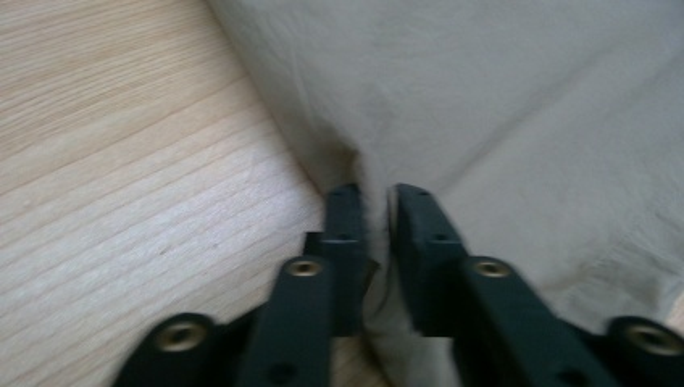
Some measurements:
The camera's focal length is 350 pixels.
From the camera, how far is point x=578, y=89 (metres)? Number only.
0.161

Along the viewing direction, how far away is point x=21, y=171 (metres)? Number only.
0.110

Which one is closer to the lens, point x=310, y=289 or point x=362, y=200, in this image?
point x=310, y=289

